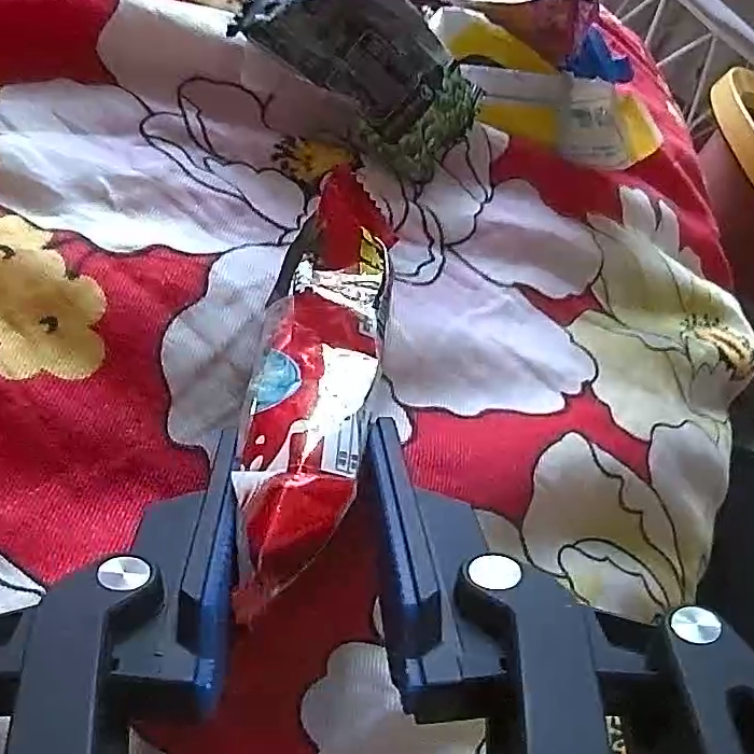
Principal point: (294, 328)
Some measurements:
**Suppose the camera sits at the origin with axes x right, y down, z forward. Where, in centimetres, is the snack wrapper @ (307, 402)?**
0.2, 1.9, 11.4

